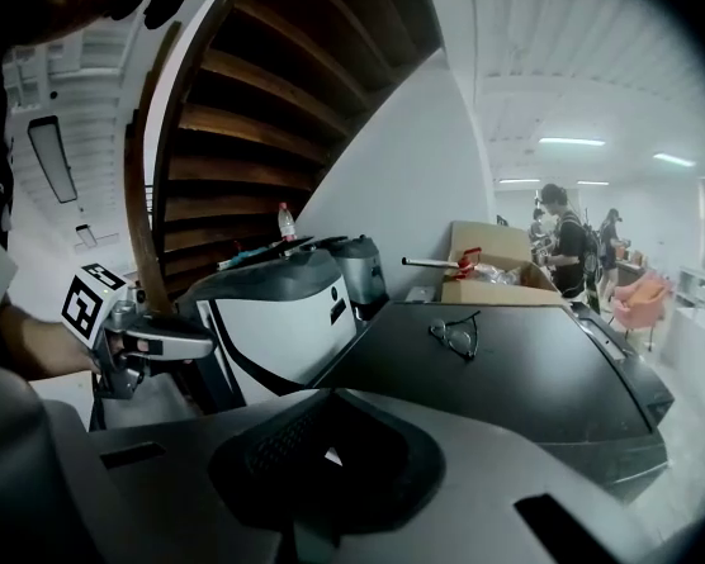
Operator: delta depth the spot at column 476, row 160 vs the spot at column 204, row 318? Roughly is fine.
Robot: About 0.6 m
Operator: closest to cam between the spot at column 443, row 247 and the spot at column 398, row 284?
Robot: The spot at column 443, row 247
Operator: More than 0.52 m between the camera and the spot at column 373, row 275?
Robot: Yep
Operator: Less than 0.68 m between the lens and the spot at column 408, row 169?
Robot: Nope
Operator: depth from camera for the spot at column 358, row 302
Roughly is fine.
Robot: About 1.2 m
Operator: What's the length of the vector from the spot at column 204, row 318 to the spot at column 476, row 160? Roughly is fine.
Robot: About 1.9 m
